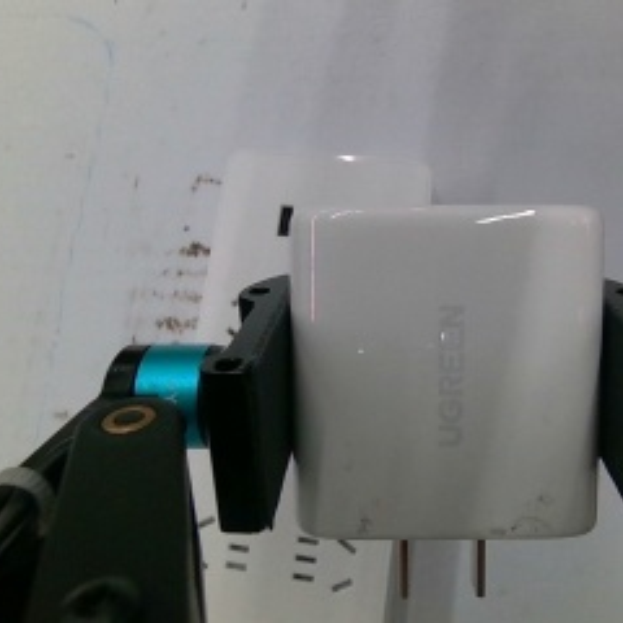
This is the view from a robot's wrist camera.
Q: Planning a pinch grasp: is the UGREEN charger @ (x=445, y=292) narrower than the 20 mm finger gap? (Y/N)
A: N.
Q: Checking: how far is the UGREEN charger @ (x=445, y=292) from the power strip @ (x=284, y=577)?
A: ~168 mm.
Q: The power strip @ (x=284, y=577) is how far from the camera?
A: ~201 mm.
